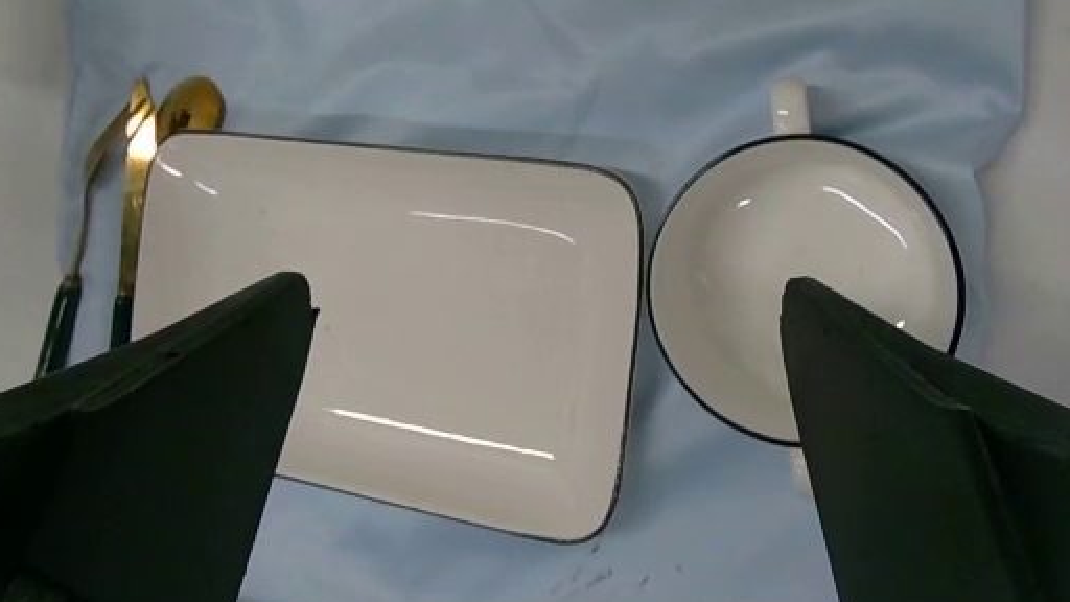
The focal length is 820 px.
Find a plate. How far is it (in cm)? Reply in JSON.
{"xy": [475, 279], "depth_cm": 35.6}
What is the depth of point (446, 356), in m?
0.36
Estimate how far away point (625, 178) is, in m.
0.35
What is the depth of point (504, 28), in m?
0.36
